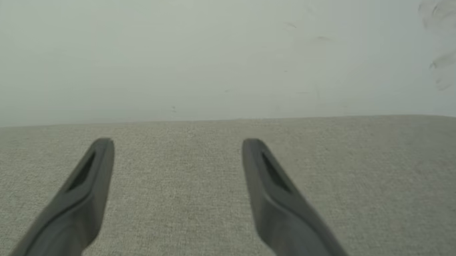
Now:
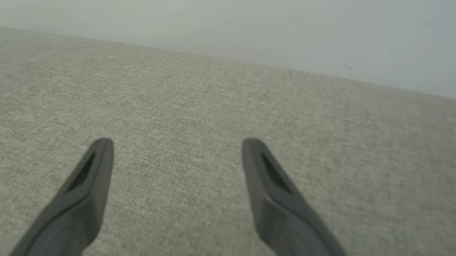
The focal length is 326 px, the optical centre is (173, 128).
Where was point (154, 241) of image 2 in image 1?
hidden
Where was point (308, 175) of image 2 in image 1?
[123, 167]
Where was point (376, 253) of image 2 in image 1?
[142, 184]
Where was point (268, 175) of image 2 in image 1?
on the gripper
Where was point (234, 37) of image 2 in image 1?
[104, 107]
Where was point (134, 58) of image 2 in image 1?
[40, 135]
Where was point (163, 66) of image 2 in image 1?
[58, 136]
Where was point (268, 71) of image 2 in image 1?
[115, 127]
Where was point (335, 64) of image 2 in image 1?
[166, 112]
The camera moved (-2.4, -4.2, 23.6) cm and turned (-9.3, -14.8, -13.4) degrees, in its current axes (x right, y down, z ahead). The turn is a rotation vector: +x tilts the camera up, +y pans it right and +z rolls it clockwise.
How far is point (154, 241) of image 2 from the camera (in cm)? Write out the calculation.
In image 1: hidden, so can't triangulate
Depth by eye ≈ 12.7 cm
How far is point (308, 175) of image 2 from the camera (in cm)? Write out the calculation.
In image 1: (123, 167)
Lens distortion: small
Without the rotation = (123, 167) rotated by (9.3, 14.8, 13.4) degrees = (206, 111)
Shift in x = 206 - 308 = -102 px
Pixels from centre = 206 - 173 = 33 px
Depth = (focal length * move right - pixels from centre * move ahead) / shift = (326 * (-2.4) - 33 * 23.6) / (-102) = (-782.4 - 778.8) / (-102) = -1561.2 / (-102) = 15.3 cm
